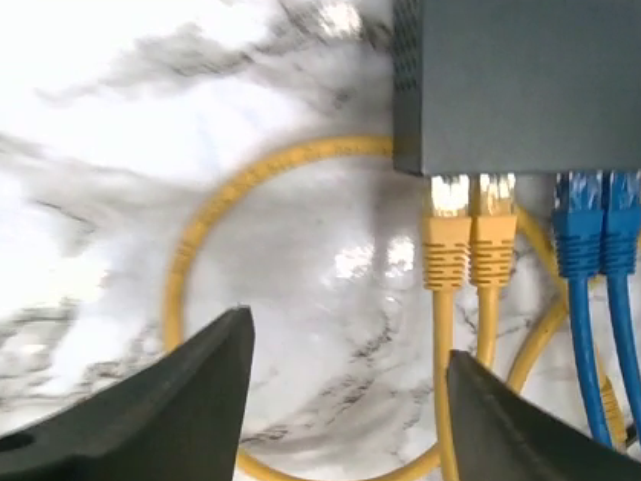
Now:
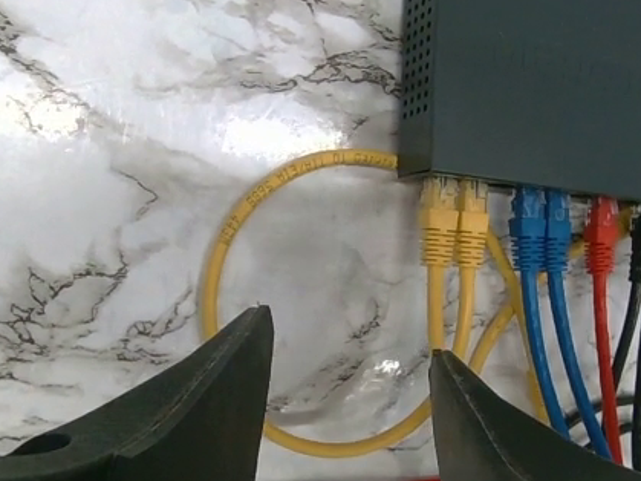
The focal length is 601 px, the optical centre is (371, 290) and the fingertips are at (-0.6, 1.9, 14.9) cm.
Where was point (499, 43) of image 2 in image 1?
out of view
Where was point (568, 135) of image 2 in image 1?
[639, 91]
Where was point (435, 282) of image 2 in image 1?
[441, 312]
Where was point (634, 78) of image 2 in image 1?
out of view
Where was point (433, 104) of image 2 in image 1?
[422, 81]
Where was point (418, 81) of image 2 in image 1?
[407, 43]
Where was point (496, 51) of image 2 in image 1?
out of view
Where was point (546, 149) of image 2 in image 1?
[603, 117]
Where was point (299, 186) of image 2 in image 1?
[269, 190]
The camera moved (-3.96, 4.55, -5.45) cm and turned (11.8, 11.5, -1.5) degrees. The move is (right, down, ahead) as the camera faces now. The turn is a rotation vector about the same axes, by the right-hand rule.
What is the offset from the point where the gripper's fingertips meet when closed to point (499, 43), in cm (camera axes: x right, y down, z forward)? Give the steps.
Same point in image 1: out of view, so can't triangulate
Estimated depth ≈ 22.8 cm
Right of the camera = (x − centre x) × depth / focal length = (499 − 371) × 22.8 / 601 = 4.9 cm
Down from the camera = (y − centre y) × depth / focal length = (43 − 290) × 22.8 / 601 = -9.4 cm
From the fingertips = (right, down, depth) − fingertips = (4.9, -9.4, 22.8) − (-0.6, 1.9, 14.9) = (5.5, -11.3, 7.9) cm
Between the fingers? no
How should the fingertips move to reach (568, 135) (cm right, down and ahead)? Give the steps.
Same point in image 1: (639, 91)
Lens distortion: small
With the camera's turn undone = (639, 91) rotated by (-11.8, -11.5, 1.5) degrees = (499, 235)
Shift in y = 235 − 135 = 100 px
Pixels from centre = 235 − 290 = -55 px
Depth = (focal length × move down − pixels from centre × move ahead) / shift = (601 × 4.55 − (-55) × (-5.45)) / 100 = (2734.55 − 299.75) / 100 = 2434.8 / 100 = 24.3 cm
Right of the camera = (x − centre x) × depth / focal length = (568 − 371) × 24.3 / 601 = 8.0 cm
Down from the camera = (y − centre y) × depth / focal length = (135 − 290) × 24.3 / 601 = -6.3 cm
From the fingertips = (right, down, depth) − fingertips = (8.0, -6.3, 24.3) − (-0.6, 1.9, 14.9) = (8.6, -8.2, 9.4) cm
Between the fingers? no
